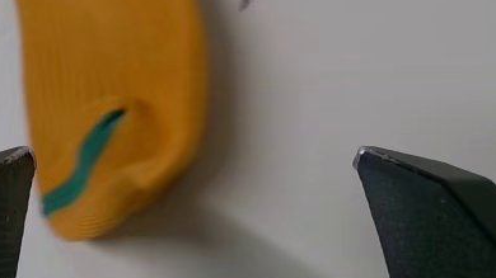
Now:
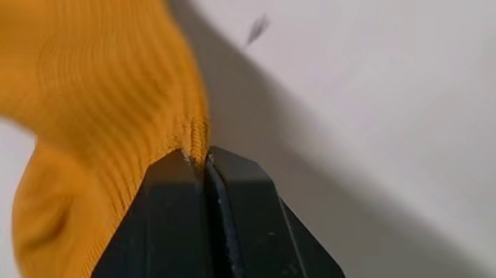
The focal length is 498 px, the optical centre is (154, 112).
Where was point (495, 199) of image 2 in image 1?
out of view
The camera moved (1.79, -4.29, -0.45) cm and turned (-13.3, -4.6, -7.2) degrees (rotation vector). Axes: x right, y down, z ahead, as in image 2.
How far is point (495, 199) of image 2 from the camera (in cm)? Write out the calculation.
Match in image 1: out of view, so can't triangulate
Depth by eye ≈ 9.4 cm
